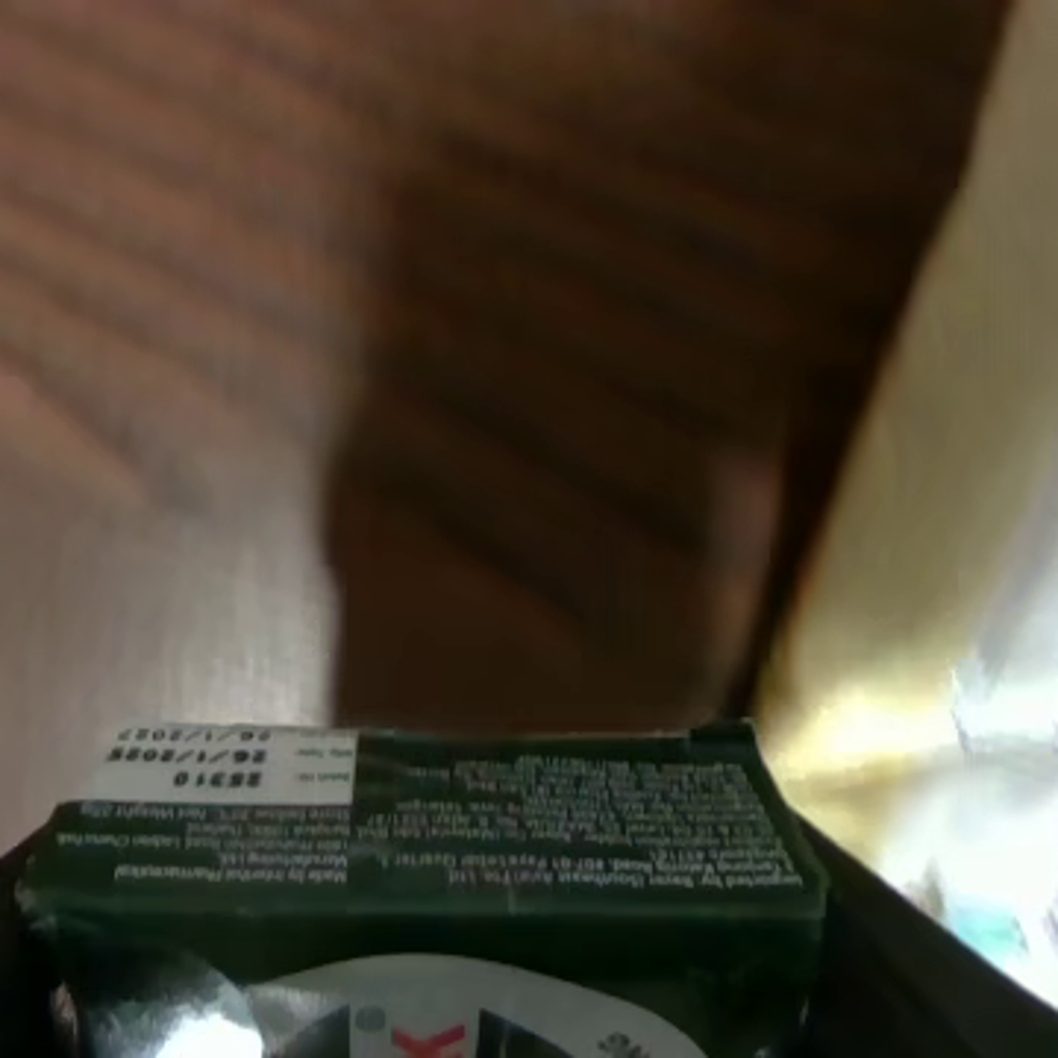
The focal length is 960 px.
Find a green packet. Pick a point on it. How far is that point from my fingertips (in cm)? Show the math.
Where the fingertips would meet: at (391, 868), depth ≈ 9.5 cm
Green packet: at (312, 894), depth ≈ 6.9 cm
Ahead = object depth − fingertip depth = 6.9 − 9.5 = -2.6 cm
Right of the fingertips ≈ -0.5 cm
Down from the fingertips ≈ -0.7 cm
Straight-line distance = √(ahead² + right² + down²) = √((-2.6)² + (-0.5)² + (-0.7)²) = 2.7 cm
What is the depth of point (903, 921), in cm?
7.0
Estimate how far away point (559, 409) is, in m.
0.137
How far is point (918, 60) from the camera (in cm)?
12.4
